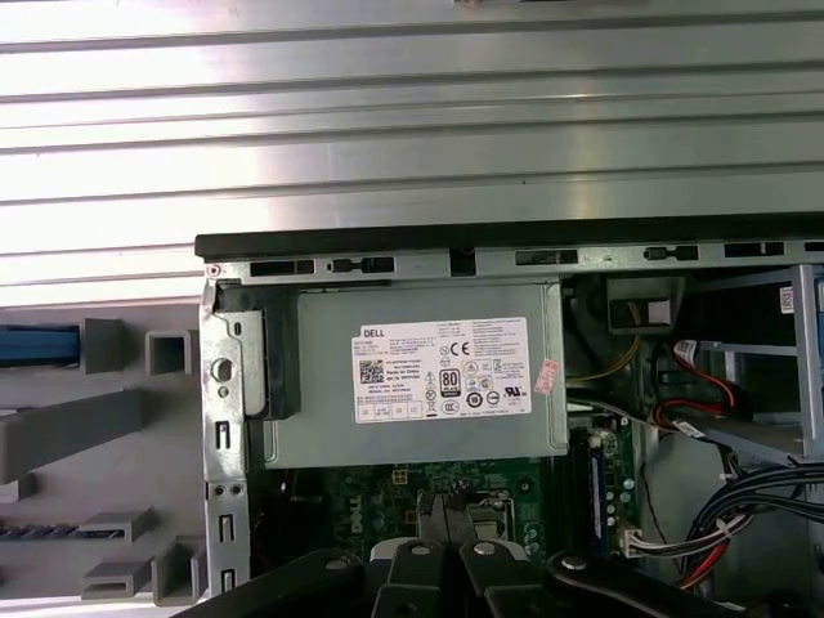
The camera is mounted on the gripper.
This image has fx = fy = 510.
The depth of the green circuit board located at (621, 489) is 35.7 cm.
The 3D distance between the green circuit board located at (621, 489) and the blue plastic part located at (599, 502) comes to 3.0 cm.
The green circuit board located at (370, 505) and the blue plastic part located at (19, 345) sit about 23.5 cm from each other.
